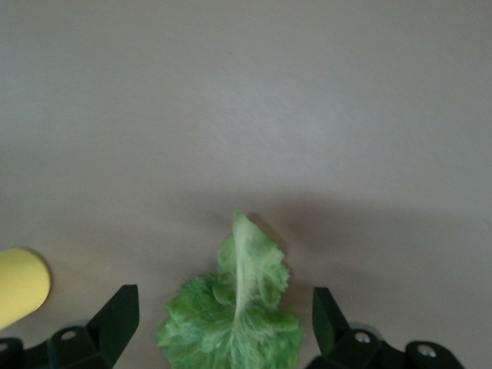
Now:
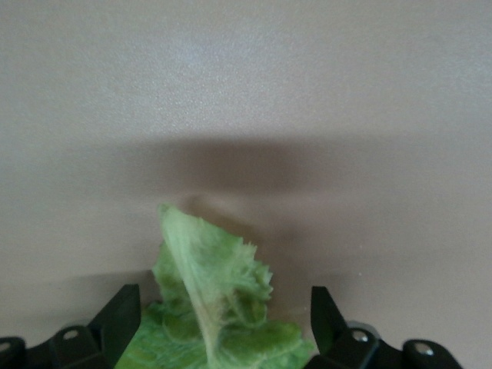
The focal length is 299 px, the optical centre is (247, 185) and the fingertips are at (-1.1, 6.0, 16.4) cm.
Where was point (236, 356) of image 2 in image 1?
[253, 321]
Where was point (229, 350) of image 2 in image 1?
[249, 316]
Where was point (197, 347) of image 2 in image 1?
[229, 310]
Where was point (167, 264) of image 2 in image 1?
[227, 250]
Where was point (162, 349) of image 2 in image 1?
[206, 305]
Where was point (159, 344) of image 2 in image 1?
[205, 301]
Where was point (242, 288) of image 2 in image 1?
[269, 278]
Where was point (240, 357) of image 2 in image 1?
[255, 322]
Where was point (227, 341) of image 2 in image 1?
[250, 311]
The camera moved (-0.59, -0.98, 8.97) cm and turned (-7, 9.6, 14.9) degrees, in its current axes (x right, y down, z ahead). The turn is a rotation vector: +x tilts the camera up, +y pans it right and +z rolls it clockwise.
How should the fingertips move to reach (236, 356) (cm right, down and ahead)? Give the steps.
In image 1: (253, 321)
Lens distortion: small
Without the rotation = (253, 321) rotated by (7, -9.6, -14.9) degrees = (233, 280)
Disparity in y = 280 - 356 = -76 px
Pixels from centre = 280 - 185 = 95 px
Depth = (focal length · move down - pixels from centre · move ahead) / disparity = (299 · (-0.98) - 95 · 8.97) / (-76) = (-293.02 - 852.15) / (-76) = -1145.17 / (-76) = 15.1 cm
Right of the camera = (x - centre x) · depth / focal length = (236 - 247) · 15.1 / 299 = -0.6 cm
Down from the camera = (y - centre y) · depth / focal length = (356 - 185) · 15.1 / 299 = 8.6 cm
From the fingertips = (right, down, depth) - fingertips = (-0.6, 8.6, 15.1) - (-1.1, 6.0, 16.4) = (0.5, 2.6, -1.3) cm
Between the fingers? no
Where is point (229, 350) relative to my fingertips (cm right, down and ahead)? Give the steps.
In image 1: (249, 316)
Lens distortion: small
Without the rotation = (249, 316) rotated by (7, -9.6, -14.9) degrees = (228, 277)
Disparity in y = 277 - 350 = -73 px
Pixels from centre = 277 - 185 = 92 px
Depth = (focal length · move down - pixels from centre · move ahead) / disparity = (299 · (-0.98) - 92 · 8.97) / (-73) = (-293.02 - 825.24) / (-73) = -1118.26 / (-73) = 15.3 cm
Right of the camera = (x - centre x) · depth / focal length = (229 - 247) · 15.3 / 299 = -0.9 cm
Down from the camera = (y - centre y) · depth / focal length = (350 - 185) · 15.3 / 299 = 8.4 cm
From the fingertips = (right, down, depth) - fingertips = (-0.9, 8.4, 15.3) - (-1.1, 6.0, 16.4) = (0.2, 2.4, -1.1) cm
Between the fingers? no
